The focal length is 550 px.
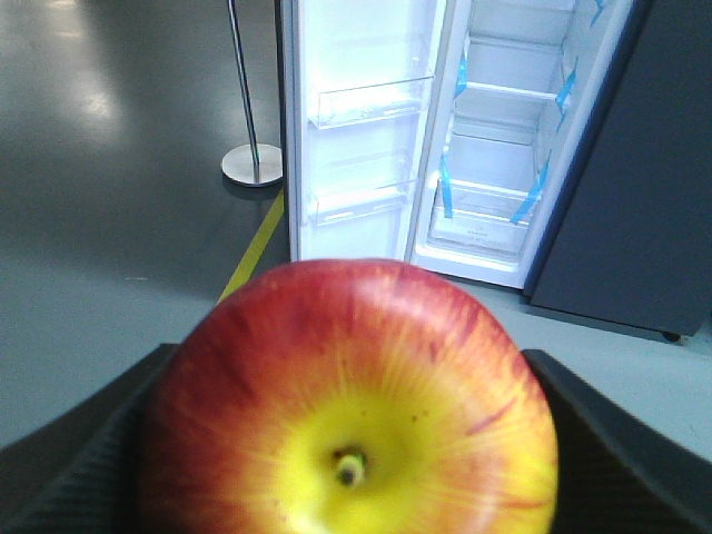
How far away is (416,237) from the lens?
1.651 metres

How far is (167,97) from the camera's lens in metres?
2.588

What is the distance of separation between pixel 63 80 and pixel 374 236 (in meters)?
1.989

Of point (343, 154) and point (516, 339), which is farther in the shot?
point (516, 339)

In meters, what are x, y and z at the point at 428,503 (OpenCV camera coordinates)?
(0.011, 0.038, 0.082)

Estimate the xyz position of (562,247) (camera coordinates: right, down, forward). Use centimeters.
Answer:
(56.8, -0.8, 150.0)

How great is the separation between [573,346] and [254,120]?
1.633 meters

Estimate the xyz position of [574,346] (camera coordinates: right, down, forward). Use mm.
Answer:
(643, 280, 1608)

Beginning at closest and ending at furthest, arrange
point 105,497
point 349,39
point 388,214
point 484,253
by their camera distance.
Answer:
1. point 105,497
2. point 349,39
3. point 388,214
4. point 484,253

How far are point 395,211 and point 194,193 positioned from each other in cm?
91.0

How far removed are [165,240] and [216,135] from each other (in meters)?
0.683

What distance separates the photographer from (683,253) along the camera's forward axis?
1.421m

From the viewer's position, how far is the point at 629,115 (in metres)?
1.217

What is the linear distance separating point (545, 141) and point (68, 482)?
1.717 m

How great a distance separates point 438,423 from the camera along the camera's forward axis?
0.086 meters

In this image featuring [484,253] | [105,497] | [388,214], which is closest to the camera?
[105,497]

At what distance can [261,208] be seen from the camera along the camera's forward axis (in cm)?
200.8

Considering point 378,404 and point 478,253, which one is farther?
point 478,253

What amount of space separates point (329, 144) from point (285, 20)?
295 millimetres

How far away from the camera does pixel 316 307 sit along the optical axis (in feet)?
0.291

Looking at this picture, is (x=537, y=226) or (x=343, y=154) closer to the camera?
(x=343, y=154)

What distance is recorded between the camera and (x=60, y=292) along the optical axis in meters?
1.683

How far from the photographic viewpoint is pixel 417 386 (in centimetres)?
8.7
